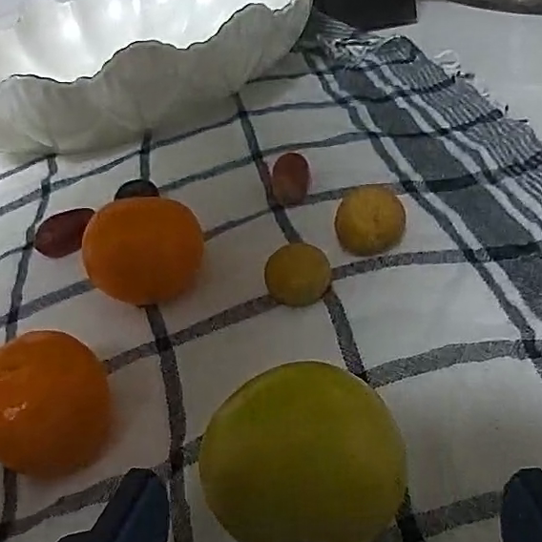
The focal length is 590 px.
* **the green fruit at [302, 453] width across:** 4.5 centimeters
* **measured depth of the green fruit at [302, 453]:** 11.8 centimeters
